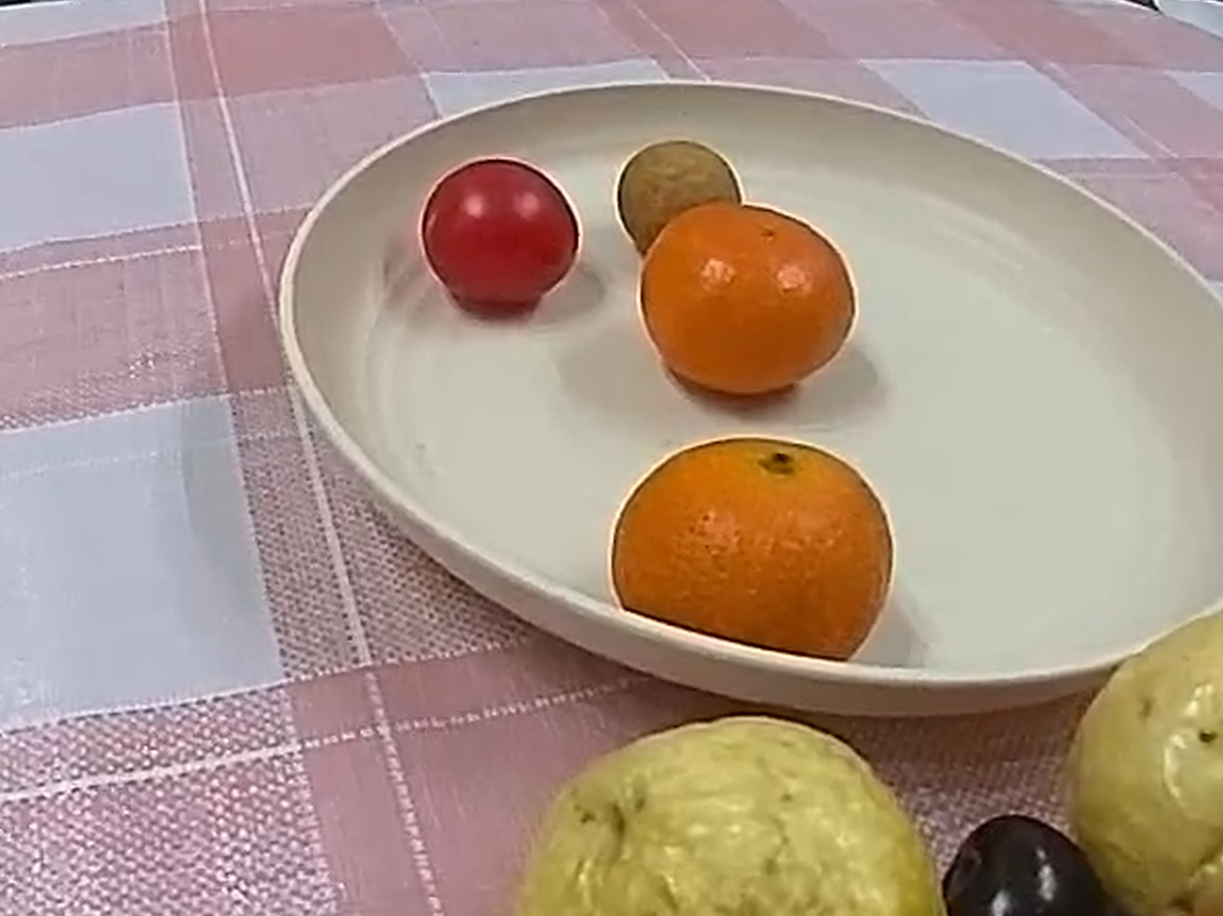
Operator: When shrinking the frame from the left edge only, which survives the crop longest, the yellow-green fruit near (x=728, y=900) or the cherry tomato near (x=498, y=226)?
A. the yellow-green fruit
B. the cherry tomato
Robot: A
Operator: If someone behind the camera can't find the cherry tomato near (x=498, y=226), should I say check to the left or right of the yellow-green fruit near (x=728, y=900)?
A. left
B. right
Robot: A
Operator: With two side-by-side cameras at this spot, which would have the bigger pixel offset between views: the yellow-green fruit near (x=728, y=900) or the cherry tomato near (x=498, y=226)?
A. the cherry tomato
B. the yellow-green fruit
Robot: B
